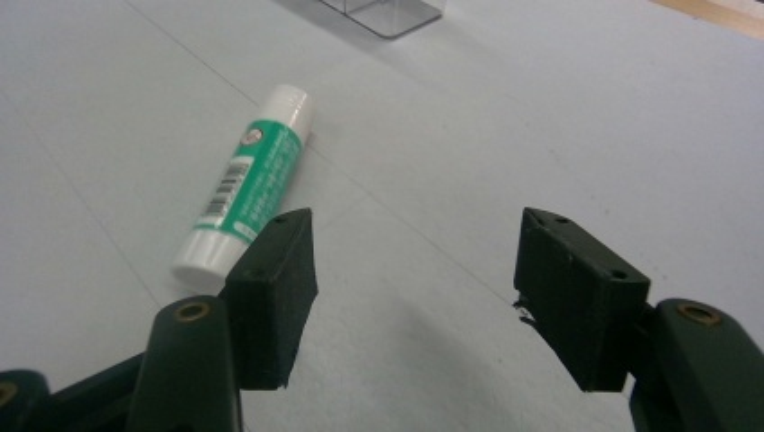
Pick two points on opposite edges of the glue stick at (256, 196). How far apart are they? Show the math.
True span ≈ 2.3 cm
Opposite edges: (222, 177), (277, 207)
Span in pixels = sqrt((277 - 222)^2 + (207 - 177)^2) = 63 px
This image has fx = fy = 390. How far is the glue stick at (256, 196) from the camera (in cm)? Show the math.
Distance = focal length * true span / span in pixels = 390 * 2.3 / 63 = 14.2 cm
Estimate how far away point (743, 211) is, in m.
0.182
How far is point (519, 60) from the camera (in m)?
0.247
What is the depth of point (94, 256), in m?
0.152
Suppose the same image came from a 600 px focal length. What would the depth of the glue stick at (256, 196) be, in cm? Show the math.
Distance = focal length * true span / span in pixels = 600 * 2.3 / 63 = 21.9 cm
